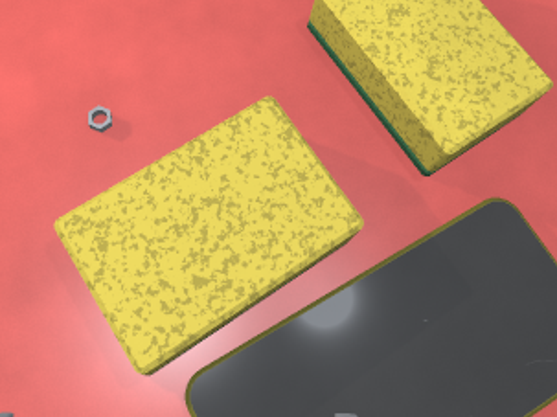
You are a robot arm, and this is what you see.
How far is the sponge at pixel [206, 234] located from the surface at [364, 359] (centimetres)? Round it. Approximately 8cm.
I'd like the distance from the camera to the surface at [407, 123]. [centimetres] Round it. Looks like 28cm.
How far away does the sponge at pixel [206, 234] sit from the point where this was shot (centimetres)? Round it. 25cm from the camera.
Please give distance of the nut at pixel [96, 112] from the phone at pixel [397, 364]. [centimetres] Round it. My estimate is 16cm.
